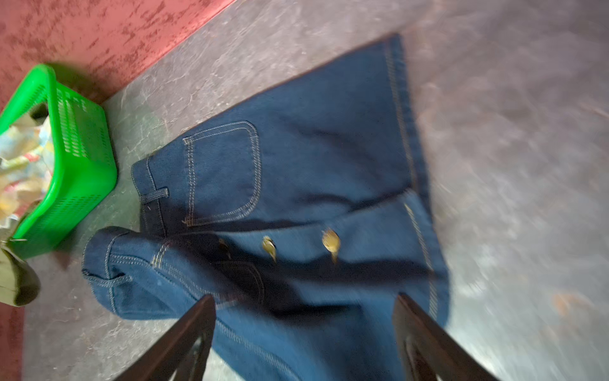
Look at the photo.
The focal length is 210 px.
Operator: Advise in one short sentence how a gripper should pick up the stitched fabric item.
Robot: Pinch a fold of the cloth gently and lift it slowly, avoiding the metal buttons.
Operator: Could you estimate how far pixel column 549, row 58 is from the camera (mm)?
Robot: Approx. 181 millimeters.
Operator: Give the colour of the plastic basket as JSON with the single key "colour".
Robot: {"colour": "green"}
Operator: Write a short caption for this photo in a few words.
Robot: Garment laid out on a floor
Operator: Which one's nearer, pixel column 78, row 306 or the green perforated basket located at column 82, row 148?
Robot: The green perforated basket located at column 82, row 148.
